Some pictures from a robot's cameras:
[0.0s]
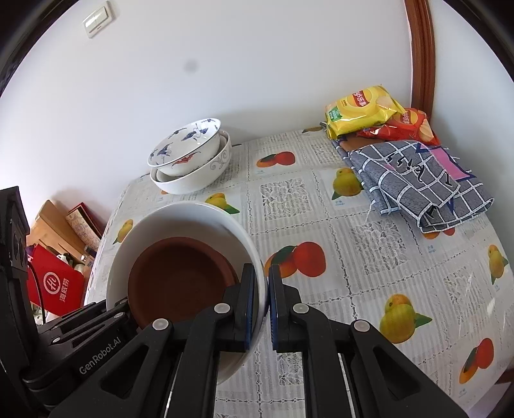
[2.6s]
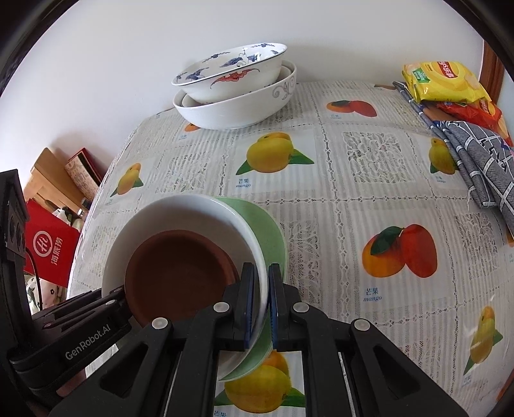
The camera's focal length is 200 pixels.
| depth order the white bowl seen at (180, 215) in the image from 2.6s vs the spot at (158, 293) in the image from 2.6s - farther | The white bowl seen at (180, 215) in the image from 2.6s. |
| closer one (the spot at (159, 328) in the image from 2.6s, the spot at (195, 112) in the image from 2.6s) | The spot at (159, 328) in the image from 2.6s. |
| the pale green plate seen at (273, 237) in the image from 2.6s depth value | 14 centimeters. |
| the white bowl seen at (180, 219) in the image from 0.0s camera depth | 13 centimeters. |
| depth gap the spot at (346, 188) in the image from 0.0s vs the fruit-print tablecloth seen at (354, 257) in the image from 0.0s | 7 centimeters. |
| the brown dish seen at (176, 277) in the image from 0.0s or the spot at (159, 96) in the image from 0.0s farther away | The spot at (159, 96) in the image from 0.0s. |
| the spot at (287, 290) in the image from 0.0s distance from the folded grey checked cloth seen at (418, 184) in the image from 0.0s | 31 centimeters. |
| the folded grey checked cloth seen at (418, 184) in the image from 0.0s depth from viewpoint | 25 centimeters. |
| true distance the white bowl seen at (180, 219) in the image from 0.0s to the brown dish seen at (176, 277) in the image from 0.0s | 4 centimeters. |
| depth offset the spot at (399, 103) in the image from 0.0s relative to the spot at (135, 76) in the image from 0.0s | 11 centimeters. |
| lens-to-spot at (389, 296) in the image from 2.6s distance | 13 centimeters. |
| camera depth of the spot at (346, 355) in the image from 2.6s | 6 centimeters. |
